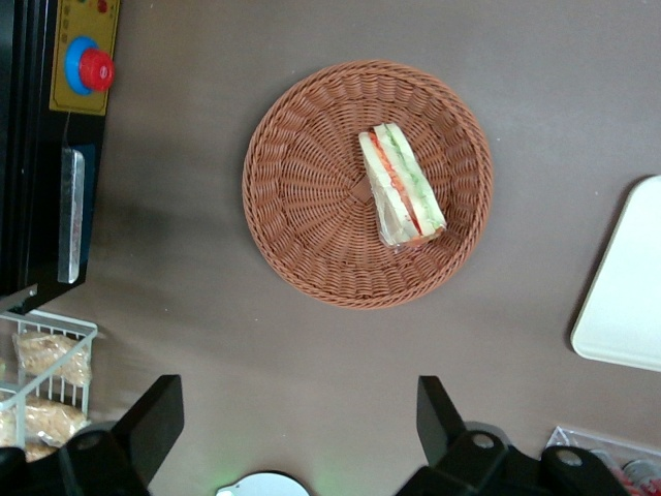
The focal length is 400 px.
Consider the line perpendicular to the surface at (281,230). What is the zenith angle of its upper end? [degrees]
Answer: 55
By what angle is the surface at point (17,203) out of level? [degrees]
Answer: 34
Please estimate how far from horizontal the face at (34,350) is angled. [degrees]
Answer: 9
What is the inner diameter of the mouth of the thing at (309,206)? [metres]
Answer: 0.27
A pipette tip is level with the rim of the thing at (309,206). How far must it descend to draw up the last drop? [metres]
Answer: 0.04
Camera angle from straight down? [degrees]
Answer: 18
